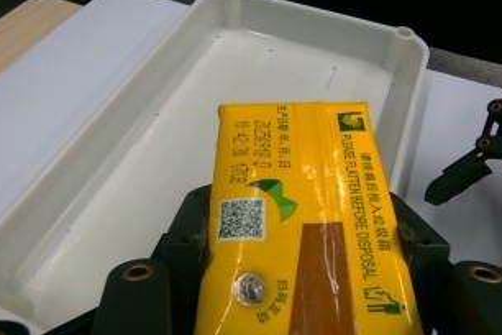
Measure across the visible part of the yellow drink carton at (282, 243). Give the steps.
Real size: about 4.2 cm
Endpoints: (210, 243), (401, 243)
Size in pixels = 401 - 210 = 191 px
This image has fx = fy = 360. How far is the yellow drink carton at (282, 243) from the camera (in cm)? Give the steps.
Distance from the camera = focal length * real size / size in pixels = 360 * 4.2 / 191 = 7.9 cm
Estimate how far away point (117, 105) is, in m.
0.267
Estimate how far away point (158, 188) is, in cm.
25.8
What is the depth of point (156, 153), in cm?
27.6
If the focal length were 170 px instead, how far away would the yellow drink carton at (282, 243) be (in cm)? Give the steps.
Distance from the camera = focal length * real size / size in pixels = 170 * 4.2 / 191 = 3.7 cm
